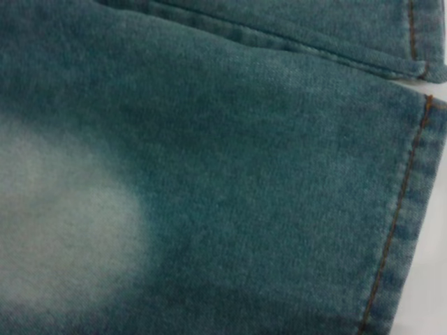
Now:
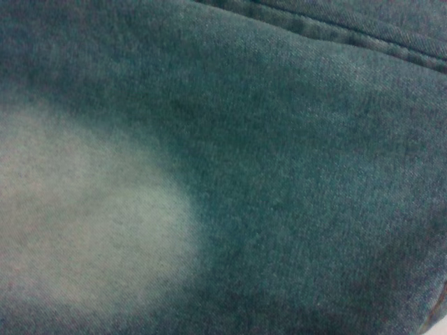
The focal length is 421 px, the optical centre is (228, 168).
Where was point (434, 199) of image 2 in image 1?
[365, 190]
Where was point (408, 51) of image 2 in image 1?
[338, 58]
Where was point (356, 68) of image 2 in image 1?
[289, 72]
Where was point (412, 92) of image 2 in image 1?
[341, 93]
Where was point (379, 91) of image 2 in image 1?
[311, 92]
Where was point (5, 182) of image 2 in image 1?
out of view
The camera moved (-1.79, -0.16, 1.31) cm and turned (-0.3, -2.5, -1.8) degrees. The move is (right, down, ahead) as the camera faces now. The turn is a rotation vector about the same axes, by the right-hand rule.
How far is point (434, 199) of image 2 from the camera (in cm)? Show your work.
In image 1: (365, 190)
Lens distortion: small
Corrected for the turn = (365, 190) rotated by (0.3, 2.5, 1.8) degrees = (385, 193)
Parallax in x = 385 - 434 = -49 px
Pixels from centre = 385 - 228 = 157 px
Depth = (focal length * move right - pixels from centre * move ahead) / parallax = (421 * (-1.79) - 157 * 1.31) / (-49) = (-753.59 - 205.67) / (-49) = -959.26 / (-49) = 19.6 cm
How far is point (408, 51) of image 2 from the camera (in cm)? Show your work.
In image 1: (338, 58)
Lens distortion: small
Corrected for the turn = (338, 58) rotated by (0.3, 2.5, 1.8) degrees = (362, 58)
Parallax in x = 362 - 408 = -46 px
Pixels from centre = 362 - 228 = 134 px
Depth = (focal length * move right - pixels from centre * move ahead) / parallax = (421 * (-1.79) - 134 * 1.31) / (-46) = (-753.59 - 175.54) / (-46) = -929.13 / (-46) = 20.2 cm
